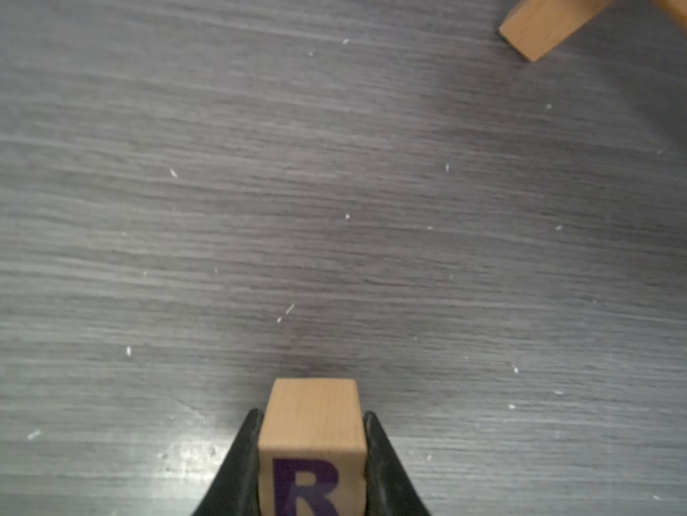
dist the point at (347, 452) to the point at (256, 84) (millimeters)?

Roughly 114 mm

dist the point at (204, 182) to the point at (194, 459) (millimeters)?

Roughly 95 mm

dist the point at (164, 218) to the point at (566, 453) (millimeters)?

Roughly 180 mm

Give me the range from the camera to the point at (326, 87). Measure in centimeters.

Roughly 11 cm

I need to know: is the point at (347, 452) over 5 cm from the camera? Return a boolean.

True

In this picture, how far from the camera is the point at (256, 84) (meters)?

Roughly 0.10 m

